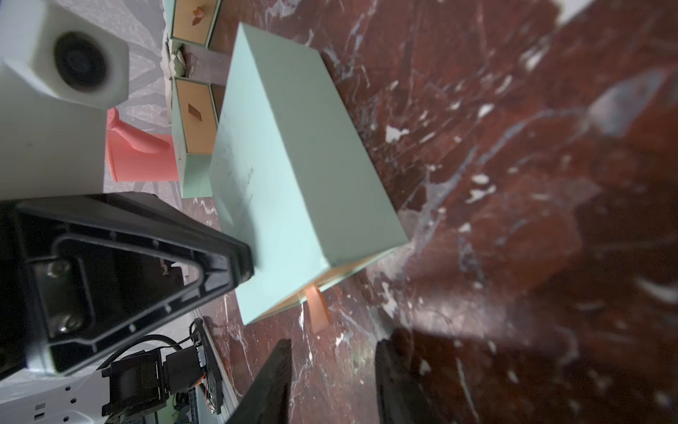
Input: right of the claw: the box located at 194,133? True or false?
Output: false
